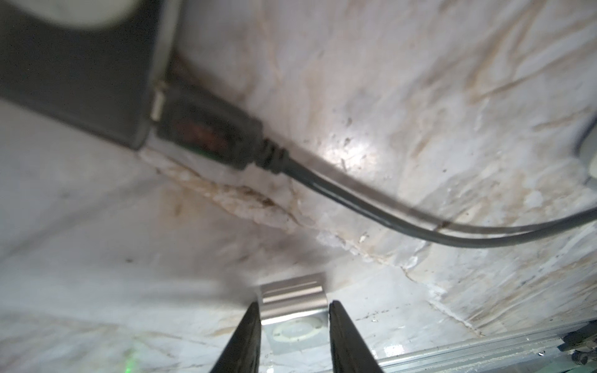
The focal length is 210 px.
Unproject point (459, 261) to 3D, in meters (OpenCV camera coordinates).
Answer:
(0.086, 0.033, 0.109)

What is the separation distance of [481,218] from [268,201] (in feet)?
0.30

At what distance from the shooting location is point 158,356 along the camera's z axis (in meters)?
0.11

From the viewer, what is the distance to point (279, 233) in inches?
2.94

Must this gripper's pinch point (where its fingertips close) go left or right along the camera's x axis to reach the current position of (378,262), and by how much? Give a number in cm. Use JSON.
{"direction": "right", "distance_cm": 3.8}

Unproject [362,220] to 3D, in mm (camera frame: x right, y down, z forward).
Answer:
(25, 9, 78)

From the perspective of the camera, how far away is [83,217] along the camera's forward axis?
0.190ft

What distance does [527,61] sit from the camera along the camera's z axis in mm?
54

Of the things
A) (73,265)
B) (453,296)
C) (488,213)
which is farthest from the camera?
(453,296)

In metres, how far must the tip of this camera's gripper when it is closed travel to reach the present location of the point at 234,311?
0.03

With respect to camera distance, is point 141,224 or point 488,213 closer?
point 141,224

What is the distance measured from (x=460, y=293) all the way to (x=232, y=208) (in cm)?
15.3

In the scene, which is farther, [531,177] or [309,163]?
[531,177]

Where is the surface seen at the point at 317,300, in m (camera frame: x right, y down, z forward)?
(0.010, 0.042, 0.088)

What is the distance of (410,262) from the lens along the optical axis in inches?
3.97

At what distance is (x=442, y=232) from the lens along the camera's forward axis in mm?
91

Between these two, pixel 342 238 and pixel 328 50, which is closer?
pixel 328 50

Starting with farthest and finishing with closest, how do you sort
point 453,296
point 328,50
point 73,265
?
point 453,296 → point 73,265 → point 328,50

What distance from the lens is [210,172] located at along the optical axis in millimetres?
57

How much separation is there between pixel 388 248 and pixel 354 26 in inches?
3.06

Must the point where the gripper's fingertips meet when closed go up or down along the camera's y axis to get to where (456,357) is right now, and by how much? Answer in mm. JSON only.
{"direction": "down", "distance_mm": 124}

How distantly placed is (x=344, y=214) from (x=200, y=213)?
4.8 cm

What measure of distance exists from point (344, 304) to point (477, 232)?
7.2cm

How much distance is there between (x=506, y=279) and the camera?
133mm

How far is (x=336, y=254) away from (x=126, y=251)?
7.5 centimetres

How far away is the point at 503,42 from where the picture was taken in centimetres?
5.0

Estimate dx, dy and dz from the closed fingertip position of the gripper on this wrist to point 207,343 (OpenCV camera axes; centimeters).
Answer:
(-4.7, 2.6, 1.8)
